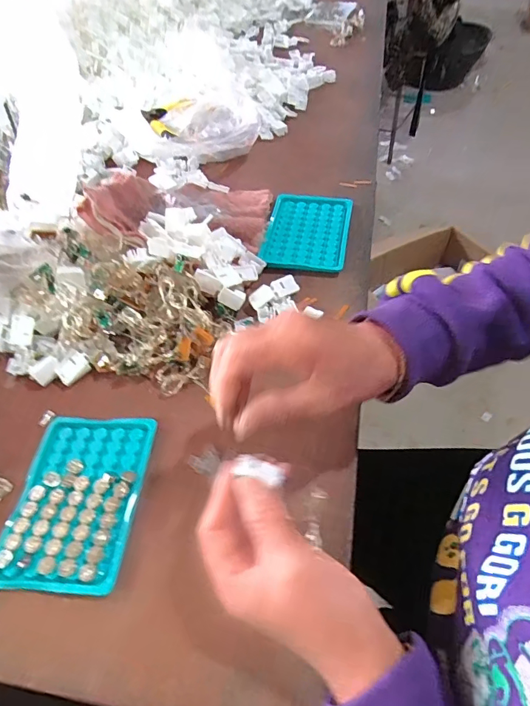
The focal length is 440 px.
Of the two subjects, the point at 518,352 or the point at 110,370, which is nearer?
the point at 518,352

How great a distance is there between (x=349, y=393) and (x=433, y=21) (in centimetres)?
164.6

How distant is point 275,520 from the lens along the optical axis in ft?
0.84

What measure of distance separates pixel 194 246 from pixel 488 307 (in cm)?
28.1

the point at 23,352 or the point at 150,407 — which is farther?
the point at 23,352

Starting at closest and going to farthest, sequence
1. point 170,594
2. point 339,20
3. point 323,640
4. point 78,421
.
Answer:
point 323,640, point 170,594, point 78,421, point 339,20

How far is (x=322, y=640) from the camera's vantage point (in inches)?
9.30

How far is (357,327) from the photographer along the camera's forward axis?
0.29 meters

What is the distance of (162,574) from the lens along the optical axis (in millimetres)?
314

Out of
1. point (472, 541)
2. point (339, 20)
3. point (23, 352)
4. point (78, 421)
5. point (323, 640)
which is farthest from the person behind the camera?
point (339, 20)

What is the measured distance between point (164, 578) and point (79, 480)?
0.347 feet

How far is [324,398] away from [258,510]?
0.08 meters

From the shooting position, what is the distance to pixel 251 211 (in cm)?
53.5

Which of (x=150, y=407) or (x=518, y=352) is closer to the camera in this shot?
(x=518, y=352)

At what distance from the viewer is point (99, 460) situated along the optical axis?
372mm

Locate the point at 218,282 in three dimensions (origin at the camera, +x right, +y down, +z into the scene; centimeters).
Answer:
(-4.6, -7.1, 43.7)

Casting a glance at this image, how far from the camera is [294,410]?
26.0 cm

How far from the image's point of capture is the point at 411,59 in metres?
1.49

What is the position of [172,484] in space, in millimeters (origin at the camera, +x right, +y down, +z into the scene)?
(-72, 103, 352)

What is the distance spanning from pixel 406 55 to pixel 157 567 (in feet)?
5.67

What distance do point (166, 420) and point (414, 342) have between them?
0.726ft

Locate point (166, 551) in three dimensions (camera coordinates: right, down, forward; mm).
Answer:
(-70, 141, 322)

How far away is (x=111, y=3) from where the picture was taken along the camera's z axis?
0.83 meters
